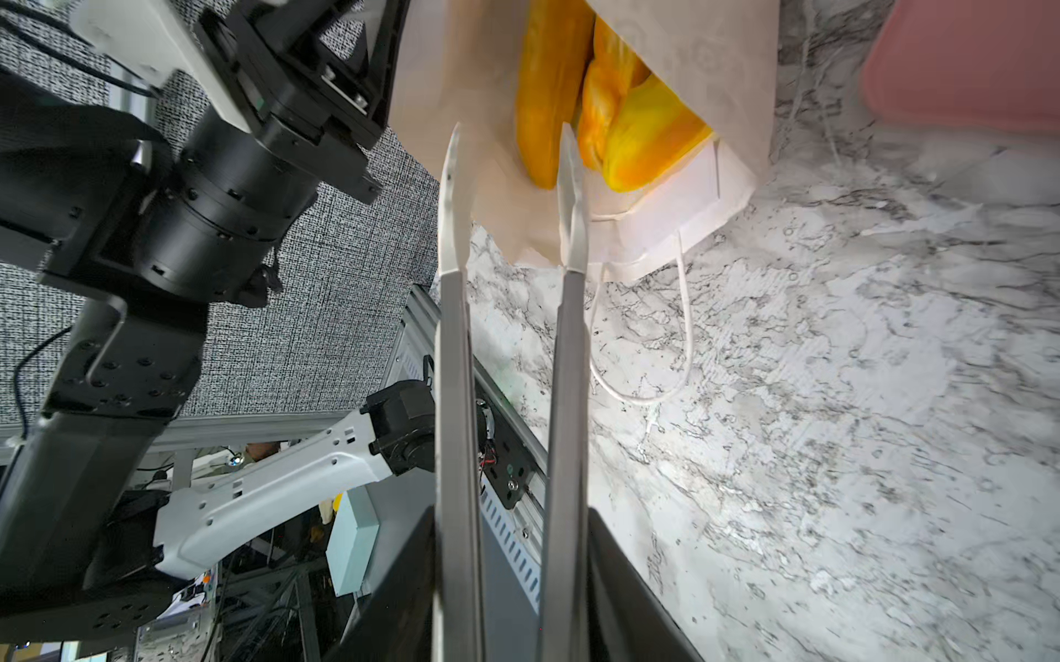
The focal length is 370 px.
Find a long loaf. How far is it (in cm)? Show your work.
Pixel: (545, 86)
Opposite edges: (518, 86), (579, 97)
Span in the image = sqrt((579 - 518)**2 + (97 - 86)**2) = 62 px
Real span ~ 4.3 cm
Distance from the camera = focal length * real span / span in the image = 370 * 4.3 / 62 = 25.7 cm
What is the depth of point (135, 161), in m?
0.176
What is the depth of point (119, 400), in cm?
21.4
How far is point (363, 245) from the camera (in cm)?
62.4
